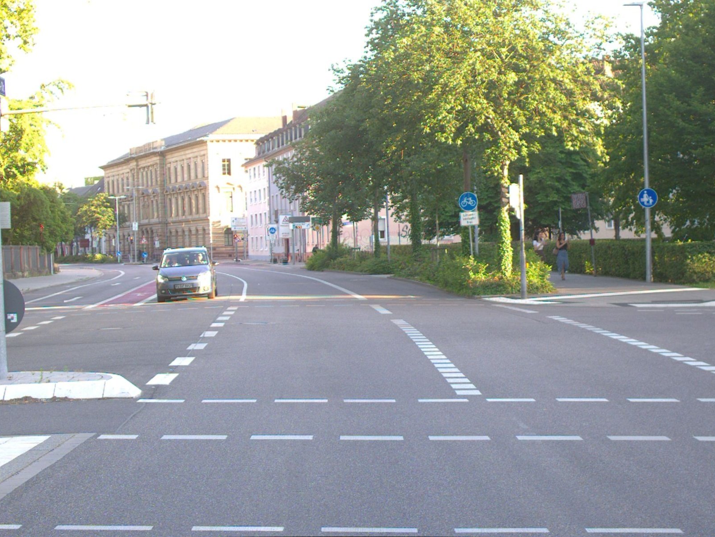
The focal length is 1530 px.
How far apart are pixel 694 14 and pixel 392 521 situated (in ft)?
160

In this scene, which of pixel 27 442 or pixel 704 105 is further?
pixel 704 105

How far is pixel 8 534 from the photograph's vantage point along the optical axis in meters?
8.10

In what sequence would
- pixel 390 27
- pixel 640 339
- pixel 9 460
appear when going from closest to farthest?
pixel 9 460 < pixel 640 339 < pixel 390 27

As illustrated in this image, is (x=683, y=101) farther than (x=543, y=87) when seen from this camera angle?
Yes

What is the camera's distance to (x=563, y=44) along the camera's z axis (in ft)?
144

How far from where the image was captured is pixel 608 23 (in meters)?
41.4

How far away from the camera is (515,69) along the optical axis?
144ft

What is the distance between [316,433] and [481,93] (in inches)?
1170

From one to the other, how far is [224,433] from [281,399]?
2.95m

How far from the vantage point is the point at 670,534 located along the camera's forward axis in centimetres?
824

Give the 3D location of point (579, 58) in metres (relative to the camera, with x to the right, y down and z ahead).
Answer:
(6.20, -5.80, 42.73)

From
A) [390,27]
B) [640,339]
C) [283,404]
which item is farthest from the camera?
[390,27]

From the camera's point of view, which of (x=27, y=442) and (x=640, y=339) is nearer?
(x=27, y=442)

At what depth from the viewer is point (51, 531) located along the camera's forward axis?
8133 millimetres

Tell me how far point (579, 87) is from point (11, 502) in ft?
111

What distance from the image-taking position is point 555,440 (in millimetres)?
12111

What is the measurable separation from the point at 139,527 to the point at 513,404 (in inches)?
286

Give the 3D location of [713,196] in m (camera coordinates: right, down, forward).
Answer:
(12.21, -2.46, 52.60)

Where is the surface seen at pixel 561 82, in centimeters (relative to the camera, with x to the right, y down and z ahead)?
(549, -496, 4110)

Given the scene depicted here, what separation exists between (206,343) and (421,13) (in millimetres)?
28497

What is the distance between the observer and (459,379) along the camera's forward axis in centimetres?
1744

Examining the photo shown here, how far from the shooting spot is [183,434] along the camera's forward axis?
12.5m
